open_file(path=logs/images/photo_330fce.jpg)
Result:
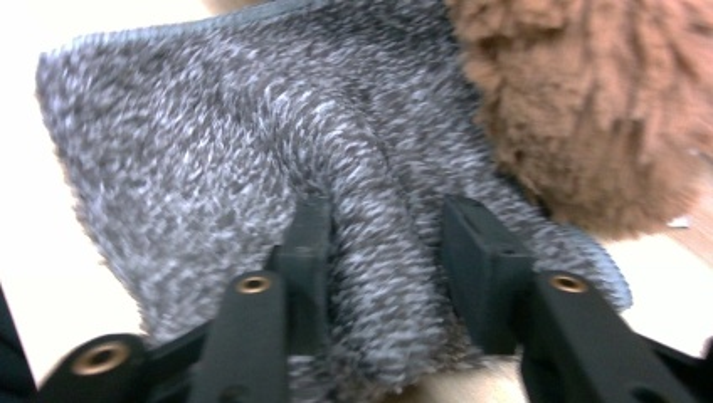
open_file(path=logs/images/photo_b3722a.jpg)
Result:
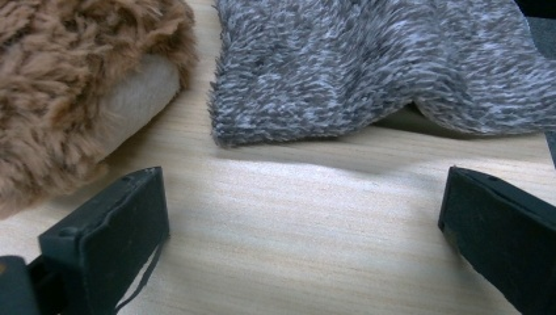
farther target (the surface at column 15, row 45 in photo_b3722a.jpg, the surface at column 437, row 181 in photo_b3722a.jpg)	The surface at column 437, row 181 in photo_b3722a.jpg.
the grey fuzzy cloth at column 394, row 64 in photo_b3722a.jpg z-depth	8.9 cm.
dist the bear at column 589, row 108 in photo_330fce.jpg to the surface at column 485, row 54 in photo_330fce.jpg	2.5 cm.
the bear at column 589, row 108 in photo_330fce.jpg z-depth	7.6 cm.
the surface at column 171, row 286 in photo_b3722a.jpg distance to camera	9.1 cm.
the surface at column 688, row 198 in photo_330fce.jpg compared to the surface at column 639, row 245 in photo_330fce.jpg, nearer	The surface at column 688, row 198 in photo_330fce.jpg.
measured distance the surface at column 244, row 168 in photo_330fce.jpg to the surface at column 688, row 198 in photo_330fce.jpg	10.6 cm.
